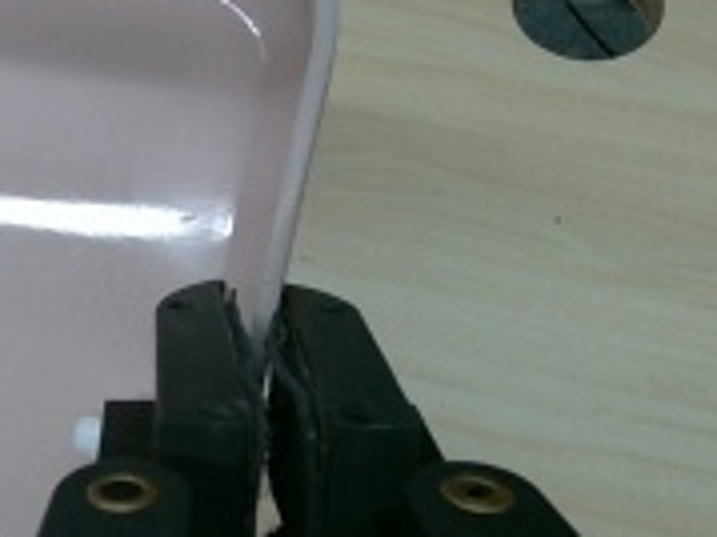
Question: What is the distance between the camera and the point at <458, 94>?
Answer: 0.315 m from the camera.

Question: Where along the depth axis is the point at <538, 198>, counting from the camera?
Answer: Depth: 0.300 m.

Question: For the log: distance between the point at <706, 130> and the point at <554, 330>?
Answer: Straight line: 0.087 m.

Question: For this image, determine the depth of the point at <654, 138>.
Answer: The camera is 0.310 m from the point at <654, 138>.

